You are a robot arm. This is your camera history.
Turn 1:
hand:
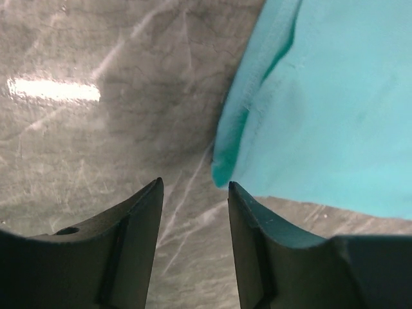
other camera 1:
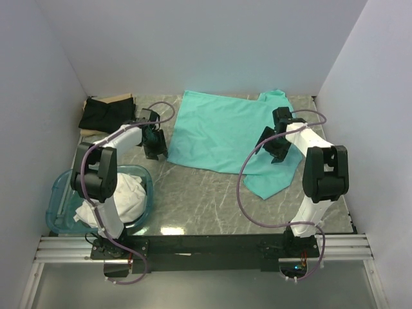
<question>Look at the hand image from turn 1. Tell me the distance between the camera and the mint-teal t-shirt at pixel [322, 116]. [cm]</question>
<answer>17.4 centimetres</answer>
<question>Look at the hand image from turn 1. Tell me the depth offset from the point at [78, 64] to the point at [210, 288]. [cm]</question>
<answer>14.4 centimetres</answer>
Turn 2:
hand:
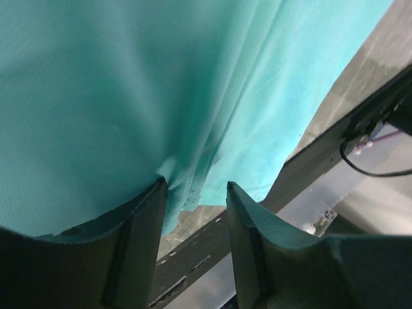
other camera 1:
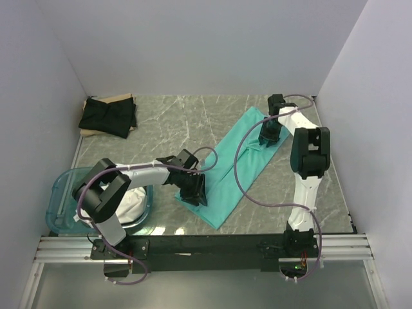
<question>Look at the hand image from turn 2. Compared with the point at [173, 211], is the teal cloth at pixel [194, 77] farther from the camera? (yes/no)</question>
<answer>no</answer>
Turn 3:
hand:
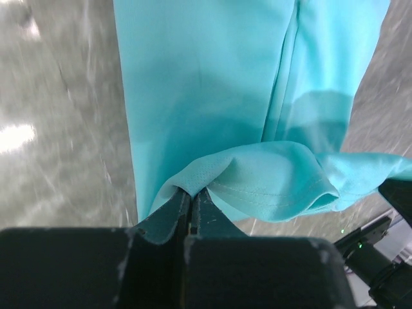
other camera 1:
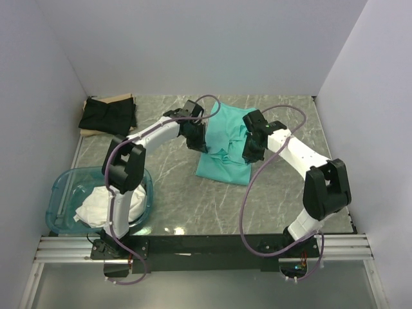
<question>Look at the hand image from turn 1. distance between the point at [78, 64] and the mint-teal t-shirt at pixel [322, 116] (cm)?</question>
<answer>15.3 centimetres</answer>
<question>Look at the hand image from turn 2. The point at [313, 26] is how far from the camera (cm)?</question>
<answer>13.5 centimetres</answer>
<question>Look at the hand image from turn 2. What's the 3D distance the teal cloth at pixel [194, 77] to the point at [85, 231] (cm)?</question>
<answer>7.8 centimetres</answer>
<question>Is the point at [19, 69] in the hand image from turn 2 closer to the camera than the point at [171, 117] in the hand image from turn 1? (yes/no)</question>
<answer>yes</answer>
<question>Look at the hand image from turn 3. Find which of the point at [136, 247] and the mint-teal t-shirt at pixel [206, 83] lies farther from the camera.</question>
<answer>the mint-teal t-shirt at pixel [206, 83]</answer>
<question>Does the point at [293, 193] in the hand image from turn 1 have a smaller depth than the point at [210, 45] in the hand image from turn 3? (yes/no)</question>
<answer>no</answer>
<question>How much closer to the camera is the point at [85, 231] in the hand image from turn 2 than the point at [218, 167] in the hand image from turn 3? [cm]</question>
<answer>6.5 centimetres</answer>
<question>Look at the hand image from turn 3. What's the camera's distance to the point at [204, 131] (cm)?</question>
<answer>19.6 centimetres</answer>
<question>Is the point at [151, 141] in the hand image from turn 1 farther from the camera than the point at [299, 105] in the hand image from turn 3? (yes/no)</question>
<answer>no</answer>
